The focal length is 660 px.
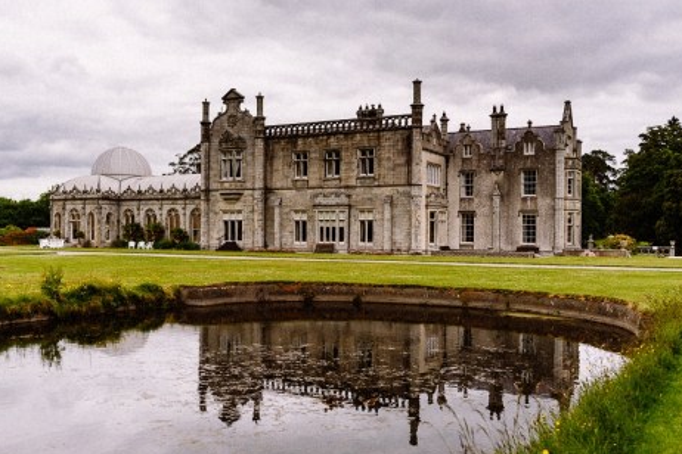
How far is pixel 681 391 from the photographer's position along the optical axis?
8.49 m

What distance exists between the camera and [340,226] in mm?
45755

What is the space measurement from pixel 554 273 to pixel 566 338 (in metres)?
10.5

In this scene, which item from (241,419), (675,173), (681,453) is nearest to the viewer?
(681,453)

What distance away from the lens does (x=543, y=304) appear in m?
20.1

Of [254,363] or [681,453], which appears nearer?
[681,453]

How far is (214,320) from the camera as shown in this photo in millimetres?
19676

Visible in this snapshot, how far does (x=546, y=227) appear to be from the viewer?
149 feet

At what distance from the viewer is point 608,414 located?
7.02 m

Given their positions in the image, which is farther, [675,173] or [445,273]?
[675,173]

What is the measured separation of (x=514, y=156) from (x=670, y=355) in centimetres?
3769

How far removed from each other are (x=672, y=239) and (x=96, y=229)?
158 feet

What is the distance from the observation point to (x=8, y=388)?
12.0 m

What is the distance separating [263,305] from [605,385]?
51.5ft

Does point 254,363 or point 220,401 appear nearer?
point 220,401

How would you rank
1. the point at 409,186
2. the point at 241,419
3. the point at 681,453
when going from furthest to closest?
the point at 409,186 → the point at 241,419 → the point at 681,453

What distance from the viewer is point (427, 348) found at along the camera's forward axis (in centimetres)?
1538

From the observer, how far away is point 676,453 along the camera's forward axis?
6.32 m

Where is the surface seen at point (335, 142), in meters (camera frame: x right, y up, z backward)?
(-0.35, 5.84, -45.77)

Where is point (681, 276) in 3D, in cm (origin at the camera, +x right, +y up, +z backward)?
(1263, -184, -2457)

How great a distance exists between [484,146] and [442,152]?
3327 mm

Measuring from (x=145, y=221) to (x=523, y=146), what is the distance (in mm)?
33192

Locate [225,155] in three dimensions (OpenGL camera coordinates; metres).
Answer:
(-8.56, 5.29, -49.09)
